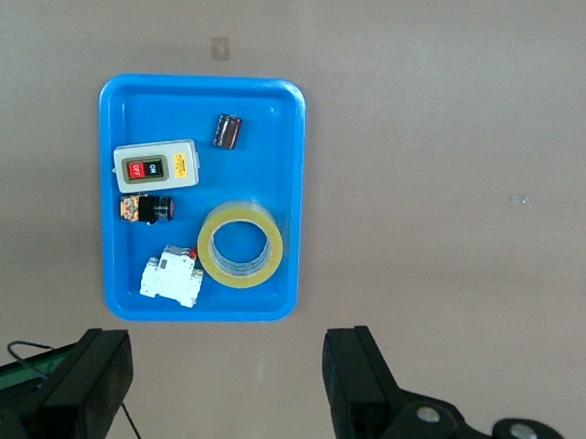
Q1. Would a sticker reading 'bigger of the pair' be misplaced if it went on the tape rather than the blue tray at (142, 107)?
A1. Yes.

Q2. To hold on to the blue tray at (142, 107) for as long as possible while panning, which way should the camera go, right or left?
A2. Left.

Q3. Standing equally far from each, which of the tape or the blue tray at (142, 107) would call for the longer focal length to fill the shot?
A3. The tape.

